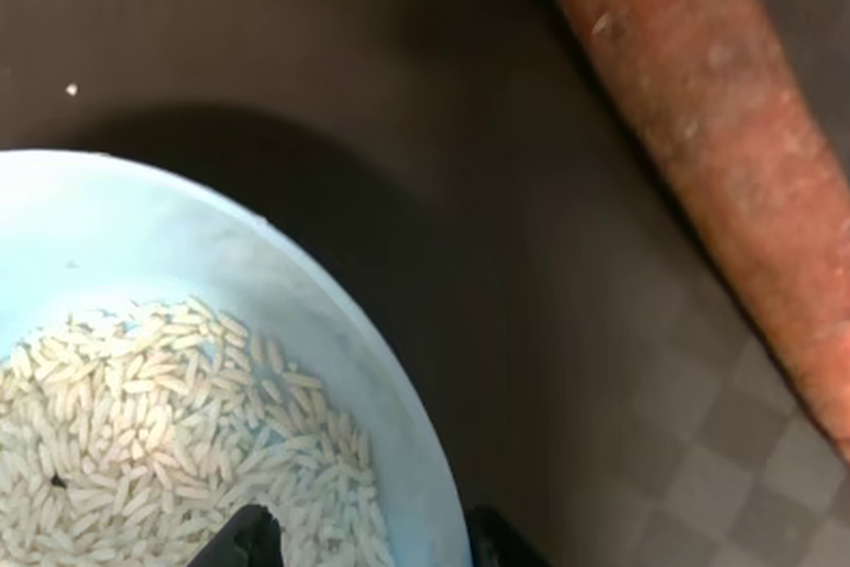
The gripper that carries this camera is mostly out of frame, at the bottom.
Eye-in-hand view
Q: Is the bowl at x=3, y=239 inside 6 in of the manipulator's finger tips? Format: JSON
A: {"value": true}
